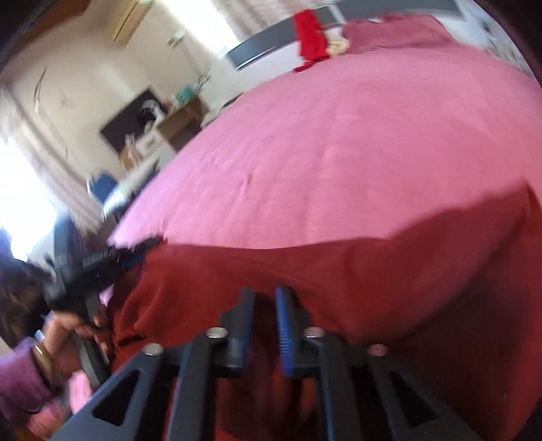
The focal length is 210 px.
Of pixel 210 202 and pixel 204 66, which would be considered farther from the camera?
pixel 204 66

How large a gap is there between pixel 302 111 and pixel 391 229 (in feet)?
1.080

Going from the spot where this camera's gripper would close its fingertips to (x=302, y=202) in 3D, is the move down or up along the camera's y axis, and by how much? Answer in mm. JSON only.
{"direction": "up", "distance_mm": 65}

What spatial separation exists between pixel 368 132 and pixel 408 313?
0.649ft

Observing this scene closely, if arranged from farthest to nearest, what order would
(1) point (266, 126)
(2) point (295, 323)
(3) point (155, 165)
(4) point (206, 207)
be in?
(3) point (155, 165), (1) point (266, 126), (4) point (206, 207), (2) point (295, 323)

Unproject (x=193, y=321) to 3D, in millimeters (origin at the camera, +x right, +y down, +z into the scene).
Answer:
(-51, 61, 132)

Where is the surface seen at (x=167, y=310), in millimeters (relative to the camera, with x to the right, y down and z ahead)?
(-78, 59, 144)

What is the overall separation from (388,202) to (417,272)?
0.205 feet

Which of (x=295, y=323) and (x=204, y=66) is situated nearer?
(x=295, y=323)

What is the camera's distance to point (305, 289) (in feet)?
0.374

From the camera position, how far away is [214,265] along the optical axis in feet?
0.522

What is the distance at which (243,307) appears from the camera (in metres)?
0.096

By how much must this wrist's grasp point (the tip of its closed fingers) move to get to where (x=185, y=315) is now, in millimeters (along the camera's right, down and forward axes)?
(-60, 22, 8)

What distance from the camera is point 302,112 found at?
340 millimetres

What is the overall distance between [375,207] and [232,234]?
130 millimetres

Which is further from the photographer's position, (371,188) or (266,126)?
(266,126)

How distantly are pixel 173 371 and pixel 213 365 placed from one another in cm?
1.8

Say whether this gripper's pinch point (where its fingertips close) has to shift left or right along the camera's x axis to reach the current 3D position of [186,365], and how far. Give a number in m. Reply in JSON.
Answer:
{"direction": "left", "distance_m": 0.027}

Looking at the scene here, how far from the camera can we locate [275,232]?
171 mm

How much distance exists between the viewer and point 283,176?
0.220 meters

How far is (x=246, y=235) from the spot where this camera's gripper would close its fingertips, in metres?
0.072

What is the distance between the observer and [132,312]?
0.168 m

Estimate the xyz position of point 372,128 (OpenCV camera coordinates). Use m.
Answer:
(0.122, -0.123, 0.194)

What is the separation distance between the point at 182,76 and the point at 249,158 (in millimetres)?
2214

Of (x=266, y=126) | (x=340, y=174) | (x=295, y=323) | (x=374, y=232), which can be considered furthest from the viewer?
(x=266, y=126)

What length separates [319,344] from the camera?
0.066 m

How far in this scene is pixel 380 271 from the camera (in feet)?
0.318
